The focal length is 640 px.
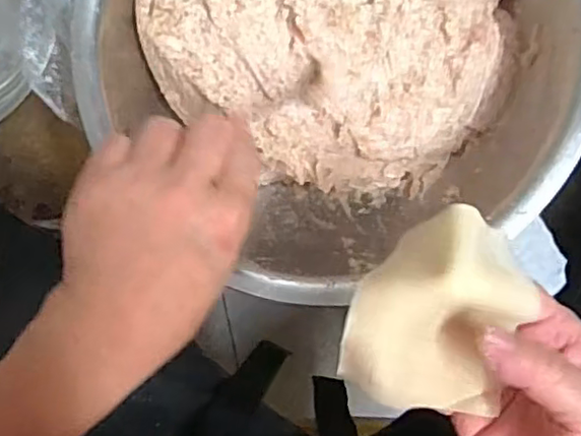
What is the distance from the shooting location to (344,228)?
1.309ft

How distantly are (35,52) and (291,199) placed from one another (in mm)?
177

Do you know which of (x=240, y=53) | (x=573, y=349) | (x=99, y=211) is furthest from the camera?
(x=240, y=53)

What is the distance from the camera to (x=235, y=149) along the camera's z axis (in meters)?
0.288

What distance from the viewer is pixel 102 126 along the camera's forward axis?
1.153 ft

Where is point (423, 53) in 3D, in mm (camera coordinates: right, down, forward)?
(72, -90, 368)

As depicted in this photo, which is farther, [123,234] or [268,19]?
[268,19]

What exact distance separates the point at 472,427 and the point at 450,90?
18.0cm

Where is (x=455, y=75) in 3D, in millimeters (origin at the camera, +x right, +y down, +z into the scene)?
(90, -78, 366)

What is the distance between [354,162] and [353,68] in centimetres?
5.1

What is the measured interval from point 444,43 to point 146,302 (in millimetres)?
220

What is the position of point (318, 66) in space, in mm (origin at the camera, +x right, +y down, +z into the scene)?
(15, -83, 358)

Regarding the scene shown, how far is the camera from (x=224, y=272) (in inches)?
10.66

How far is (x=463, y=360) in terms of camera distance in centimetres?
28.6

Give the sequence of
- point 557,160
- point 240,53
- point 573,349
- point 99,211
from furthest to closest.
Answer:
point 240,53 → point 557,160 → point 573,349 → point 99,211

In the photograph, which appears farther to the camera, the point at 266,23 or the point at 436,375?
the point at 266,23

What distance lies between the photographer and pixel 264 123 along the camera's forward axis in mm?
365

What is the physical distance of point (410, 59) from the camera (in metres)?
0.365

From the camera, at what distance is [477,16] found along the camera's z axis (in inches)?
14.42

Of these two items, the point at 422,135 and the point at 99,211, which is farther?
the point at 422,135

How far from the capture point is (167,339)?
10.81 inches

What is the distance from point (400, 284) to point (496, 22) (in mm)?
188

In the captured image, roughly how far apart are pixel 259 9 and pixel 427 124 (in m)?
0.112
